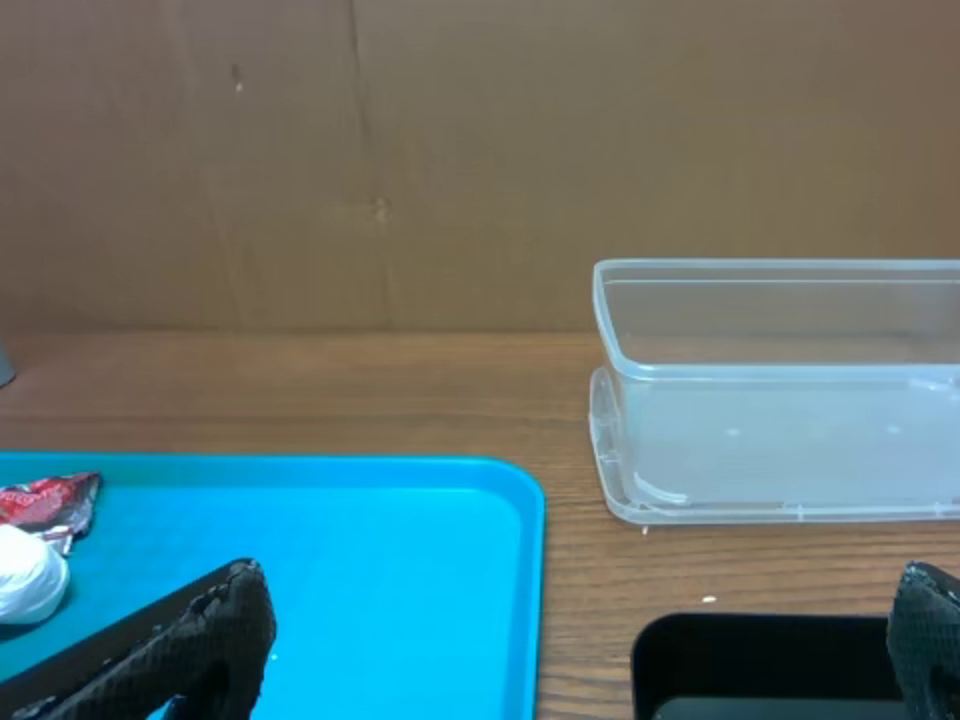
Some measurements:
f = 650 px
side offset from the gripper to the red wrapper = left by 0.30 m
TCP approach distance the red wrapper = 0.22 m
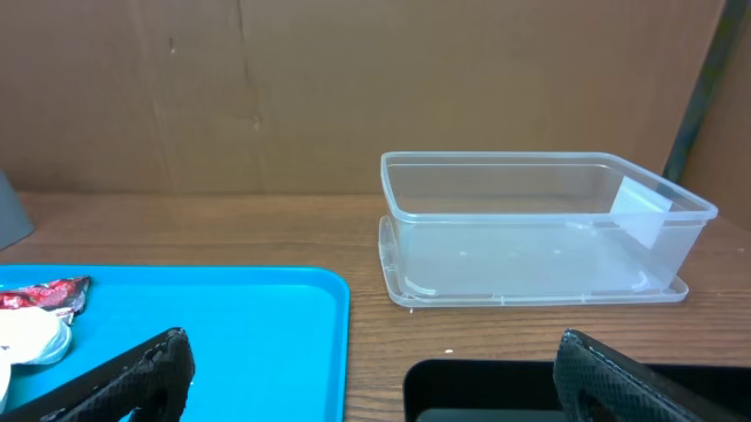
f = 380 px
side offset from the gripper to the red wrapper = left by 0.30 m
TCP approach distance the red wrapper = 0.22 m
